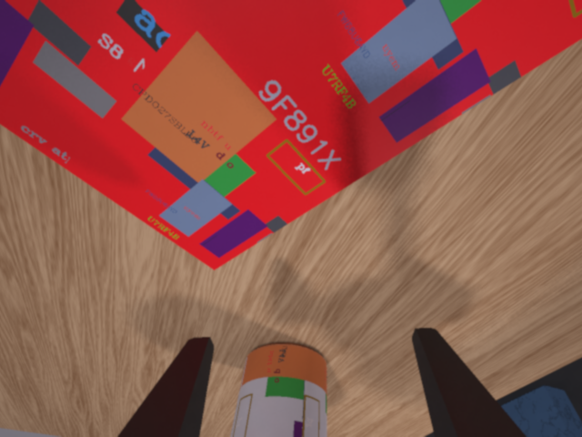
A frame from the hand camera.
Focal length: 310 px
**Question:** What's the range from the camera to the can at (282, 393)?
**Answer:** 233 millimetres.

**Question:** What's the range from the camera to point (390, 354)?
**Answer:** 270 millimetres.

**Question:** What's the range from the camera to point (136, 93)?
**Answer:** 107 millimetres.

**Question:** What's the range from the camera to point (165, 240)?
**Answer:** 202 millimetres.

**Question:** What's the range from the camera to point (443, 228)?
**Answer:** 176 millimetres.

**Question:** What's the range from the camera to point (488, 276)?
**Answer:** 198 millimetres.

